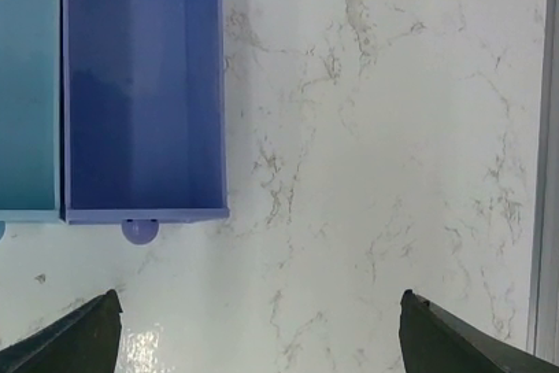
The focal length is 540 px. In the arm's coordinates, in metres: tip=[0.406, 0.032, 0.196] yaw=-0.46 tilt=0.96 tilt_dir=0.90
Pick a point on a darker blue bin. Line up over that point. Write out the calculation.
Darker blue bin: at (144, 70)
Where the gripper would land: (171, 285)
Gap right in the image ~ -0.017 m
Gap up in the image ~ 0.128 m
Image right, in the arm's axes = (cos(yaw), sin(yaw)) = (cos(-0.46), sin(-0.46)) = (0.896, -0.444)
Image up, in the arm's axes = (-sin(yaw), cos(yaw)) = (0.444, 0.896)
Move = gap right * image right + gap up * image up = -0.017 * (0.896, -0.444) + 0.128 * (0.444, 0.896) = (0.042, 0.122) m
New position = tip + move = (0.406, 0.032) + (0.042, 0.122) = (0.448, 0.154) m
Distance to move = sqrt(0.042**2 + 0.122**2) = 0.129 m
Lined up before the move (within 0.02 m)? 0.129 >= 0.02, so no
